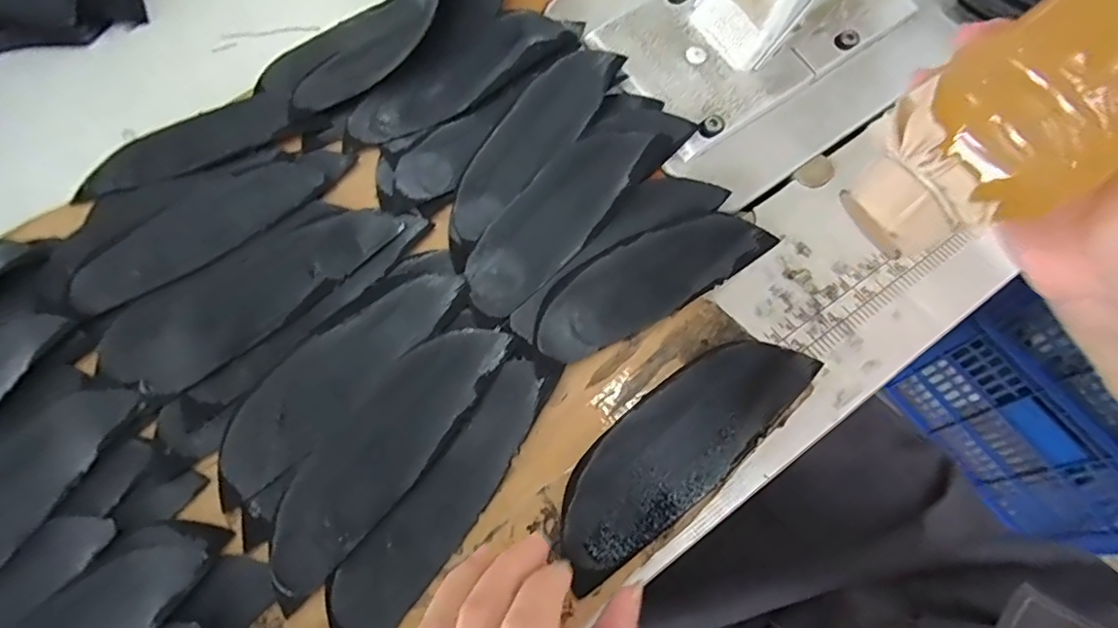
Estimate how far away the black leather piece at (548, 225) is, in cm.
31.1
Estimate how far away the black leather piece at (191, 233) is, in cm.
31.4
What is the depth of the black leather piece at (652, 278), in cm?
30.0
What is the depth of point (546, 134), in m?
0.317
